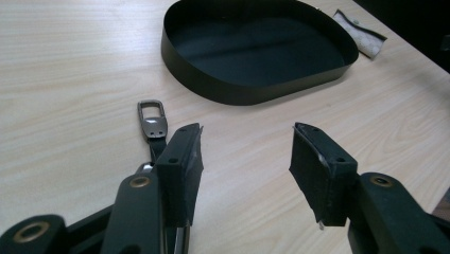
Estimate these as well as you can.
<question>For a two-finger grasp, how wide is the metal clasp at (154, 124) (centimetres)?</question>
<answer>Approximately 2.0 centimetres.</answer>
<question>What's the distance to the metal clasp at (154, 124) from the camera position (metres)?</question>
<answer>The depth is 0.186 metres.</answer>
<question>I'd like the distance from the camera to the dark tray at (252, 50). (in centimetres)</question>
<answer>Somewhere near 30.1 centimetres.</answer>
